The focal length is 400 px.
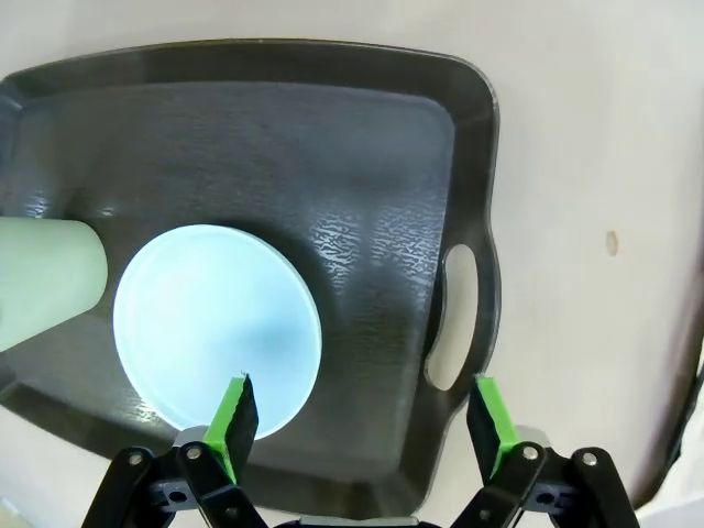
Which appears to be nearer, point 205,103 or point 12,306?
point 12,306

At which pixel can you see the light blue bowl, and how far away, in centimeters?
(219,328), 19.3 centimeters

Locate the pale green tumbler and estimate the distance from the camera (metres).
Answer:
[44,293], 0.173 metres

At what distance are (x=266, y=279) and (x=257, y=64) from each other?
0.423 ft

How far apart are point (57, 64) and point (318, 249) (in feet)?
0.78

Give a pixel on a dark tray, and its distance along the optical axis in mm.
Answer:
(363, 164), 225 mm

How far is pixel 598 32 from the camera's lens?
20.6 centimetres

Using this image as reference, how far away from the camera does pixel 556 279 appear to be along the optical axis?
231 millimetres

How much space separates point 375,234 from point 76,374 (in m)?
0.26

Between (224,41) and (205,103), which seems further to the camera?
(205,103)

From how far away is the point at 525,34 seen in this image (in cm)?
21.1

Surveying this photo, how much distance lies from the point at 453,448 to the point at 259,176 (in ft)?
0.71

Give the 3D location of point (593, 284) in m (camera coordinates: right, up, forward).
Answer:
(0.154, -0.007, 0.230)

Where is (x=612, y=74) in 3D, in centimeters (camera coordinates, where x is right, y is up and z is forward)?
(17.5, 13.7, 21.0)

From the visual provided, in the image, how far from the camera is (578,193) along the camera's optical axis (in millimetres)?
223

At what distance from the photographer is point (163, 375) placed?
19.4cm

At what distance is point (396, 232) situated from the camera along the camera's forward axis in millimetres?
229

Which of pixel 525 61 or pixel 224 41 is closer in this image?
pixel 224 41

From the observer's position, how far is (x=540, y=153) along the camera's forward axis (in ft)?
0.73

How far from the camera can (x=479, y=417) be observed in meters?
0.12
